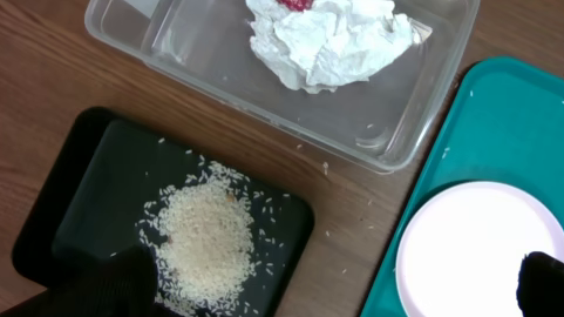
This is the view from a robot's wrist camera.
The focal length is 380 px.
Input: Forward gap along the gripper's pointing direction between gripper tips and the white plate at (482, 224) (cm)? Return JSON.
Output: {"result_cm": 25.9}
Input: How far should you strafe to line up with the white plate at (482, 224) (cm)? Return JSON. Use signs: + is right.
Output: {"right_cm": 15.7}
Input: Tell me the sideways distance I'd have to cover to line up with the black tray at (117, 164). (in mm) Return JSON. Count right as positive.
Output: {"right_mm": -247}
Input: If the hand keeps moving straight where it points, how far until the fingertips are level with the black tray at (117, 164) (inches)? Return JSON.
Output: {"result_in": 11.5}
